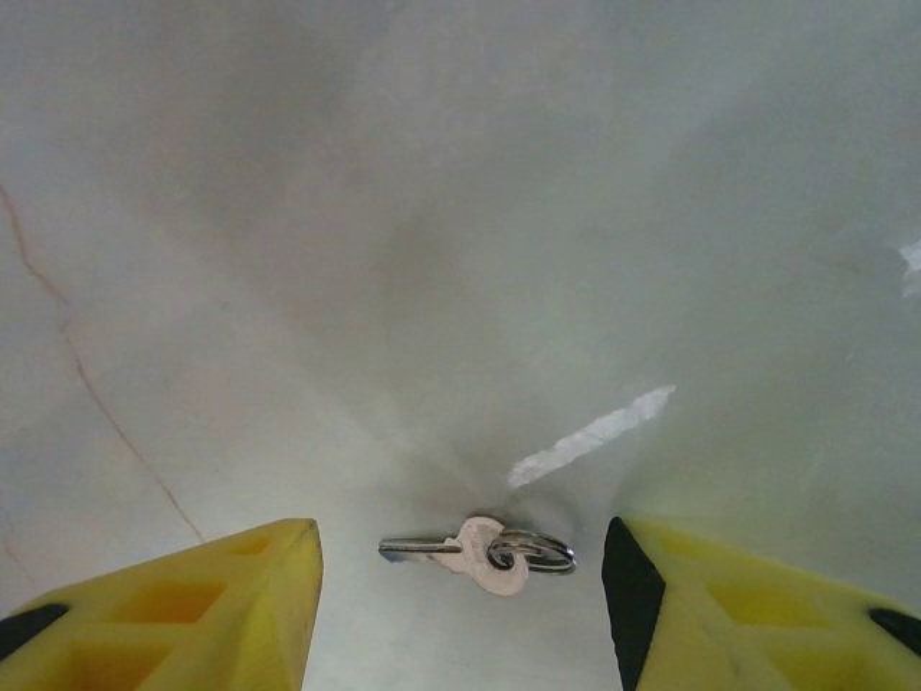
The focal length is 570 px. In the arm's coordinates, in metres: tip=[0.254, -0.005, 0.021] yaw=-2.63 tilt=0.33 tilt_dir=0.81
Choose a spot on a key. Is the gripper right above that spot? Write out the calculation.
Key: pixel (482, 547)
Spot straight below the gripper: (481, 506)
Gap right in the image: about 0.001 m
Gap up in the image: about -0.011 m
Image right, in the arm's axes = (cos(yaw), sin(yaw)) = (cos(-2.63), sin(-2.63)) = (-0.872, -0.490)
Image up, in the arm's axes = (-sin(yaw), cos(yaw)) = (0.490, -0.872)
Move = gap right * image right + gap up * image up = 0.001 * (-0.872, -0.490) + (-0.011) * (0.490, -0.872) = (-0.006, 0.009) m
New position = tip + move = (0.254, -0.005) + (-0.006, 0.009) = (0.248, 0.004) m
Distance to move = sqrt((-0.006)^2 + 0.009^2) = 0.011 m
Lined up (within 0.02 m)? 0.011 < 0.02, so yes
